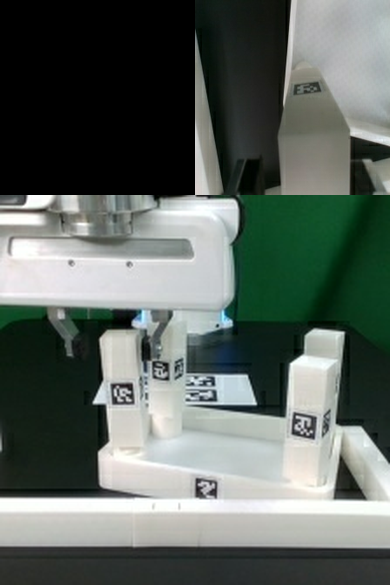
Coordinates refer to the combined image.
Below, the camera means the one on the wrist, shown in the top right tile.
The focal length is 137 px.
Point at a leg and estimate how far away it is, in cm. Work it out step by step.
Location: (313, 139)
Edge pixels: (280, 128), (348, 128)
Size in the image = 348 - 280 = 68 px
True size ≈ 3.1 cm
Depth = focal length · true size / size in the image = 137 · 3.1 / 68 = 6.2 cm
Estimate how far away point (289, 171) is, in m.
0.062
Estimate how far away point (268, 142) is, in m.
0.210
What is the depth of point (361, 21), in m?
0.186
